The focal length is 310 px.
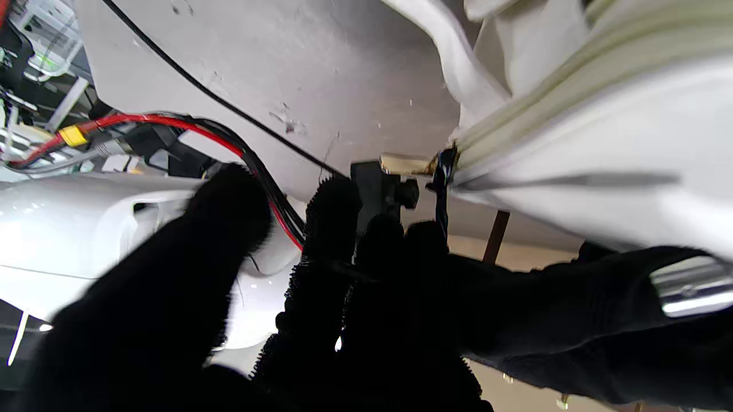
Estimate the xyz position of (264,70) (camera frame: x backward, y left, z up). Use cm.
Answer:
(-32.6, 9.8, 15.4)

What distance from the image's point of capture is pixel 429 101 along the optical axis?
28.7 centimetres

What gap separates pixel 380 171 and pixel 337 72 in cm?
17.3

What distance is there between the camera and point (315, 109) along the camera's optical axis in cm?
37.0

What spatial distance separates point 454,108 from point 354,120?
125 mm

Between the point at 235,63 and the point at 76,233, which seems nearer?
the point at 76,233

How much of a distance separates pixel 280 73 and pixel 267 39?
0.043 meters

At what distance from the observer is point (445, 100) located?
0.905 feet

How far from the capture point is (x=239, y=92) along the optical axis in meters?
0.380

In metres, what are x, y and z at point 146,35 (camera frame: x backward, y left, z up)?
(-0.329, 0.225, 0.194)

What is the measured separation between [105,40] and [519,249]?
2.240ft

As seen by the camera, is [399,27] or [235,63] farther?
[235,63]

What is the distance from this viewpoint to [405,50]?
9.32 inches

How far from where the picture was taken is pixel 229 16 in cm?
27.1

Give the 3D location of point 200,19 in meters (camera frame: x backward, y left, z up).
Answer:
(-0.283, 0.144, 0.182)

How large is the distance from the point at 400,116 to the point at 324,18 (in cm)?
12.1

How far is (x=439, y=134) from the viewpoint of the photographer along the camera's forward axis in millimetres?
330

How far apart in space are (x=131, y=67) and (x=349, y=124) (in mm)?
297

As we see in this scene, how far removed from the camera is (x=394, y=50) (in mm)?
241

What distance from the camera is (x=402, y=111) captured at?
0.315 m

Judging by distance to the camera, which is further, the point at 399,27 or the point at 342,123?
the point at 342,123
